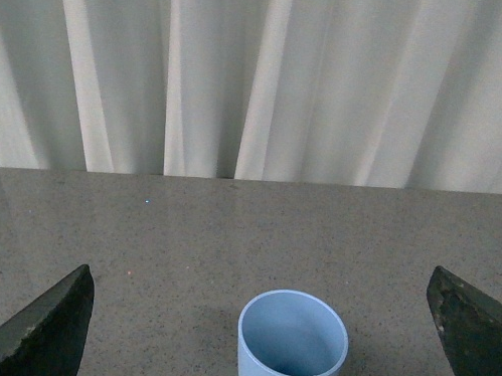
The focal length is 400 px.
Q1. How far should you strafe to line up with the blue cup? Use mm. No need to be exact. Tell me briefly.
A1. For the blue cup: 54 mm right.

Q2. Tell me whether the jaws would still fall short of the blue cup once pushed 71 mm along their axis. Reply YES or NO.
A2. YES

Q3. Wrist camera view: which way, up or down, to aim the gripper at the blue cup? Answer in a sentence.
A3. Head down to aim at the blue cup.

